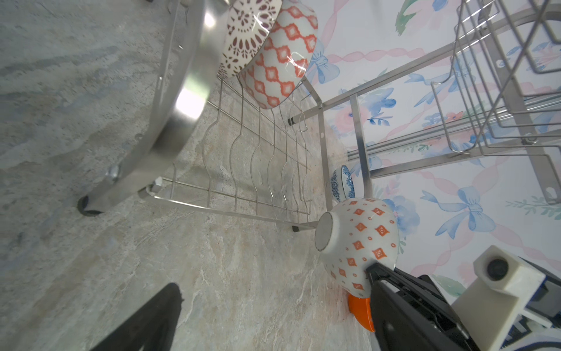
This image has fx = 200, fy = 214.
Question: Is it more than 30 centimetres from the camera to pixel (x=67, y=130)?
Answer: No

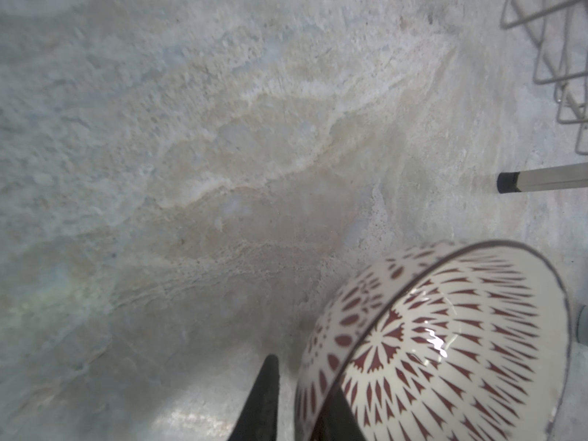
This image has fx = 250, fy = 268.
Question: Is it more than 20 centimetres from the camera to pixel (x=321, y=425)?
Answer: No

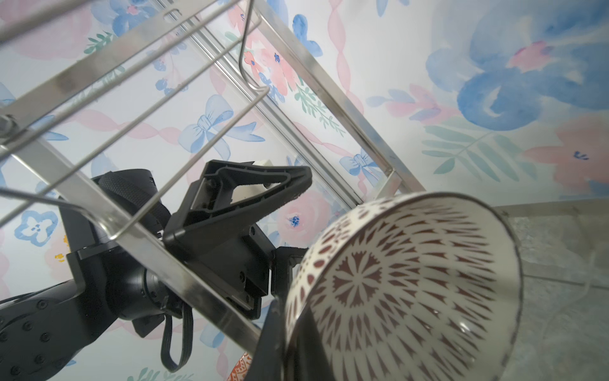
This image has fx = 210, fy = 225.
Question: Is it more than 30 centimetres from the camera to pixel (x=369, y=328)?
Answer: No

